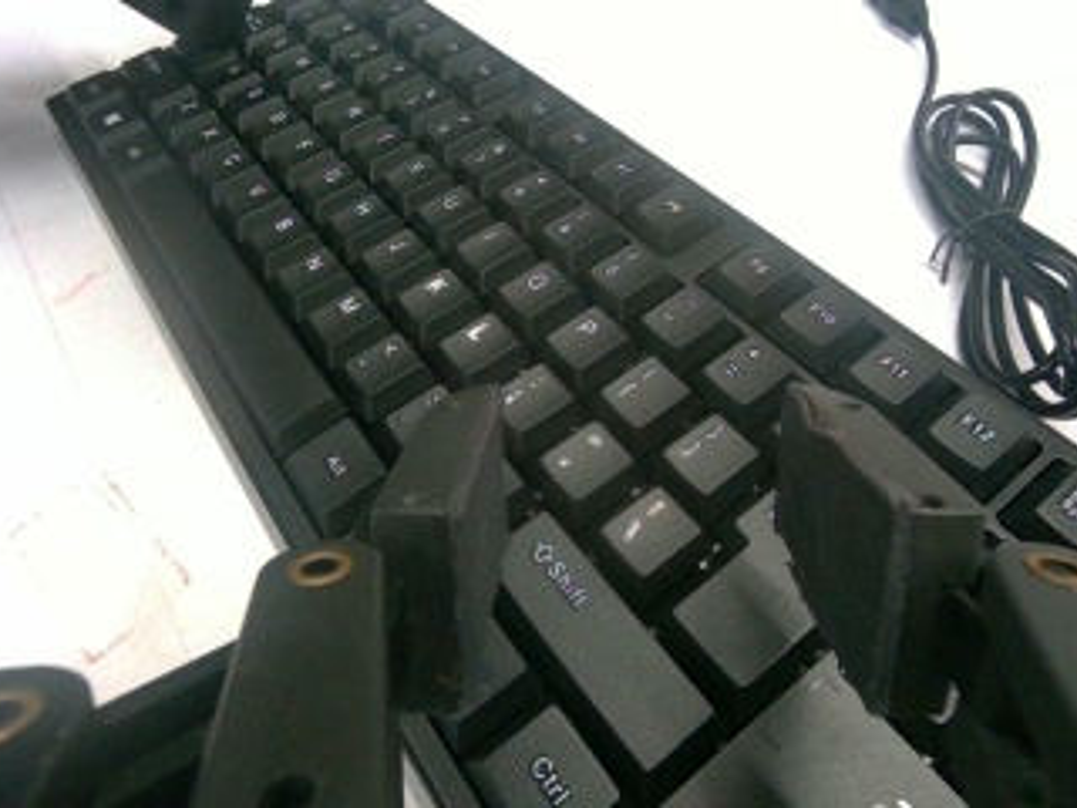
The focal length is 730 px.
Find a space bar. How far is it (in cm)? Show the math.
Pixel: (287, 398)
Opposite edges: (199, 325), (258, 286)
Size in pixels = √((258 - 199)² + (325 - 286)²) = 71 px
Physical size ≈ 1.6 cm
Distance = focal length × physical size / size in pixels = 730 × 1.6 / 71 = 16.5 cm
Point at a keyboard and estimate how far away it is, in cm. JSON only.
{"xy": [408, 237], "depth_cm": 18.0}
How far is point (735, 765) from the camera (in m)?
0.11
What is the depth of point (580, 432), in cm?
14.3
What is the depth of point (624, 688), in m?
0.12
